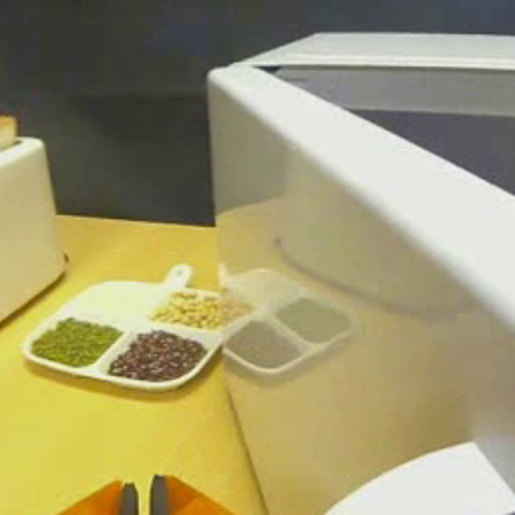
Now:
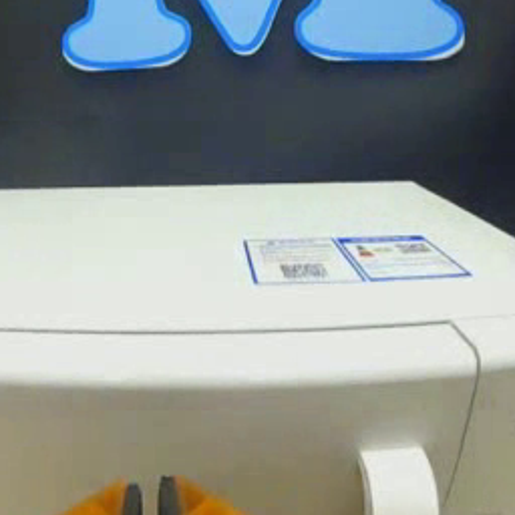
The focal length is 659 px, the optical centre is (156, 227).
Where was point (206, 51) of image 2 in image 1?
out of view
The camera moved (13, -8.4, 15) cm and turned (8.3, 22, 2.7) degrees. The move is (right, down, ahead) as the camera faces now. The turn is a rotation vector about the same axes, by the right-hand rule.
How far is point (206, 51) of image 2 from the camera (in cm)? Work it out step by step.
In image 1: out of view, so can't triangulate
Depth ≈ 54.2 cm
